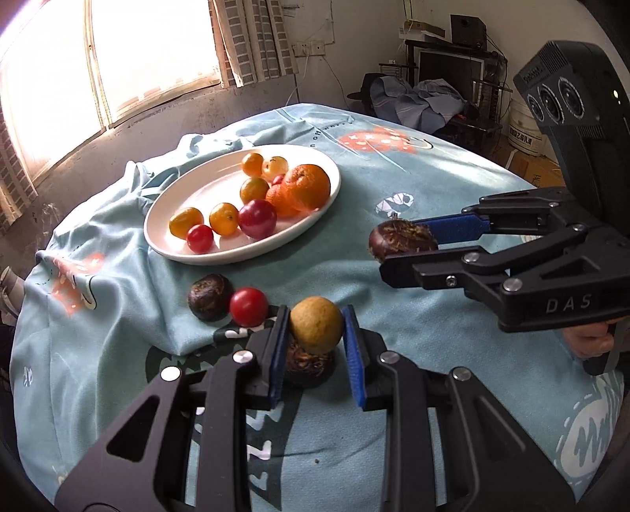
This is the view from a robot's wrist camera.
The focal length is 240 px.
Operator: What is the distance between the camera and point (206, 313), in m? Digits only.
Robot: 0.177
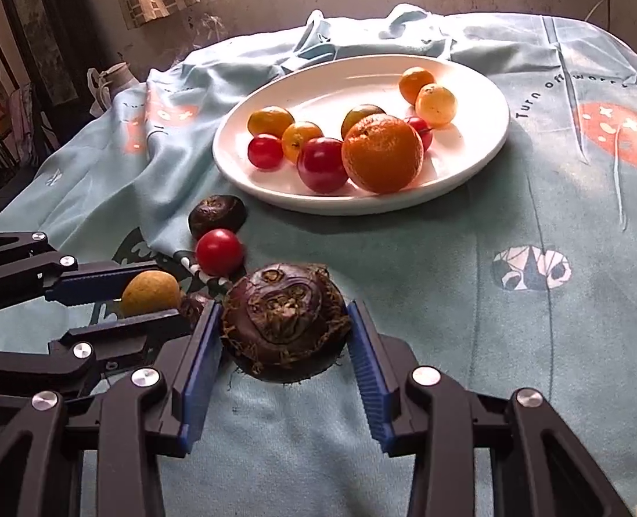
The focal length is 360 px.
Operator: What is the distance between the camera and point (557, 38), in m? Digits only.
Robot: 0.366
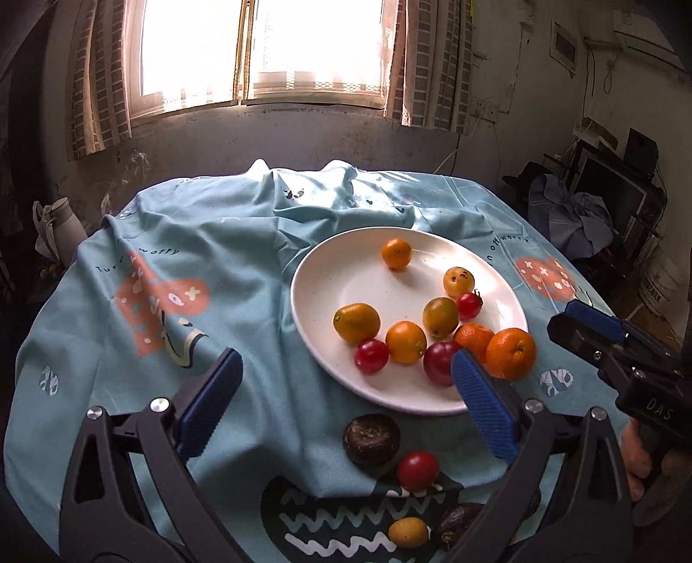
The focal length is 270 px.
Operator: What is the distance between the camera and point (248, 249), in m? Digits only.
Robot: 0.309
